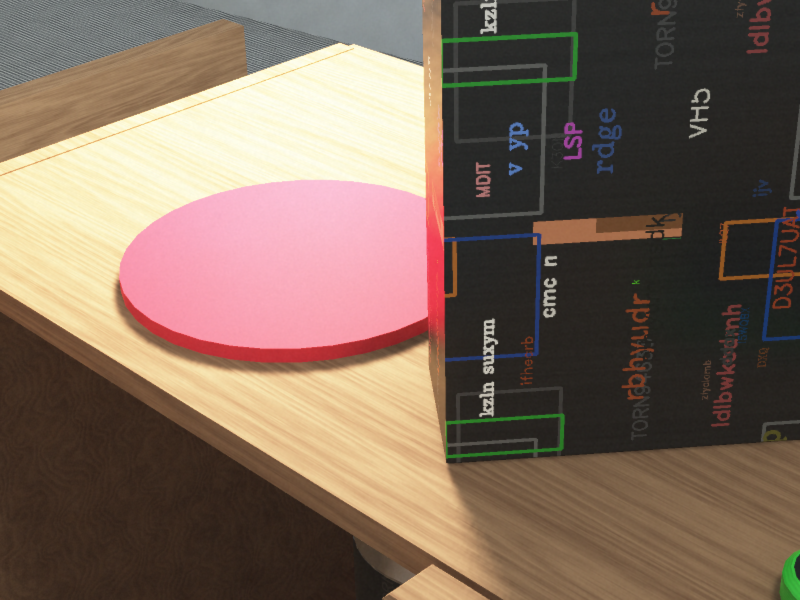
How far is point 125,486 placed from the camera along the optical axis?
21.39 inches

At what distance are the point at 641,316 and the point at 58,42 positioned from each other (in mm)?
3910

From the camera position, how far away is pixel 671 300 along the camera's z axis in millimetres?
307

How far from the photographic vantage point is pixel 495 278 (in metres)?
0.301

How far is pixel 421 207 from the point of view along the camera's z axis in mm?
424

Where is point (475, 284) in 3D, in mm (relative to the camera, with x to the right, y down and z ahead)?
(15, -3, 301)

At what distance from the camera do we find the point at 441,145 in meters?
0.287

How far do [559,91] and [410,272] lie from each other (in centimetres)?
11.7

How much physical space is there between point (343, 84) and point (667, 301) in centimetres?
23.8

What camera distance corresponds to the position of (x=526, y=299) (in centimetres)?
30.4

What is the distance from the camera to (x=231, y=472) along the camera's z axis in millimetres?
582

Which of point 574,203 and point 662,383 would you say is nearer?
point 574,203

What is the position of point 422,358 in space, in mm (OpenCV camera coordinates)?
(5, 14, 361)

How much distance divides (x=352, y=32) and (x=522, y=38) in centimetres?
372.5

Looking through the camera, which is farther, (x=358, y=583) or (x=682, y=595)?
(x=358, y=583)

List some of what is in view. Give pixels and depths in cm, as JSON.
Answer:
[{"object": "coaster", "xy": [283, 271], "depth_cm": 39.3}]

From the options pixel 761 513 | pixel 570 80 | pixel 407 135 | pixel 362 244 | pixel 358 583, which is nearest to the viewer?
pixel 570 80

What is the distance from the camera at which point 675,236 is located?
29.9cm
